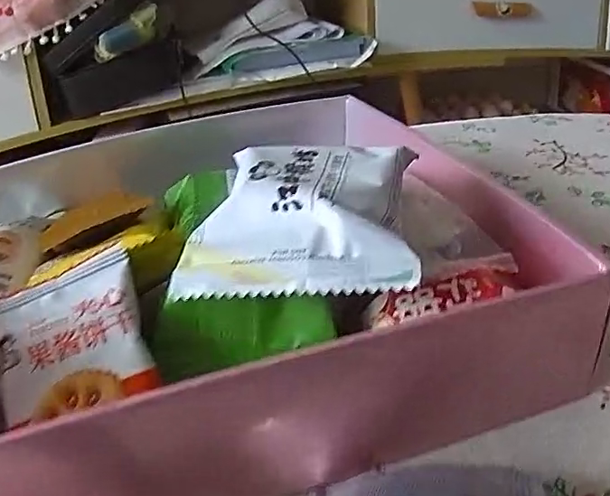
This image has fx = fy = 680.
**How far does the camera sit from the spot at x=563, y=487, in centimetres? Just the number.**
16.3

**Along the viewing direction, how far away is the spot at x=105, y=371, in centimetres? Just the number.**
16.9

**camera to the spot at x=371, y=256 distance pls
Report lengths in centimetres. Just the number.**
16.9

**What's the distance to the spot at x=5, y=138 from the camera position, in centimetres? Just the number.**
98.5

